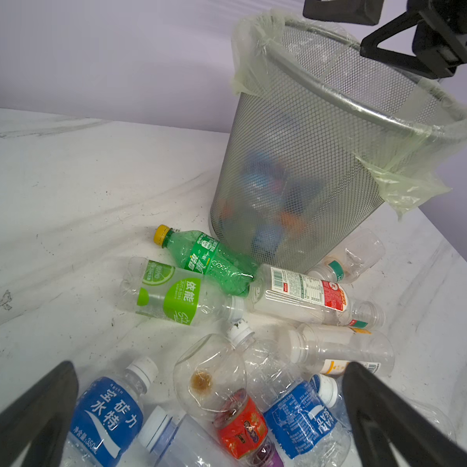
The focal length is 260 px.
Q1. Viewing this image upside down (turned, not mirrored), which side of the red-labelled bottle near (243, 428) is the yellow cap near (162, 235) on, left or right?
A1. Right.

Q2. If every pixel's x is replaced by the image width minus x, which side of the red-labelled bottle near (243, 428) does the lime-green label near (172, 297) land on, right or left?
A2. Right.

Q3. If a tool sits on the right side of the blue-labelled bottle near (108, 416) in the camera's view and pushes it sideways, will the blue-labelled bottle near (108, 416) move away from the gripper?
A3. Yes.

Q4. If a horizontal line swept up the image from its bottom edge, which would it touch first, the lime-green label near (172, 297) or the blue-labelled bottle near (108, 416)?
A4. The blue-labelled bottle.

Q5. Gripper's trailing side when heading for the lime-green label near (172, 297), camera view: right or left?
A5. Right.

Q6. Are both of these false from the camera's view: 'the blue-labelled bottle near (108, 416) is left of the gripper' and 'the gripper is right of the blue-labelled bottle near (108, 416)'?
A6. No.

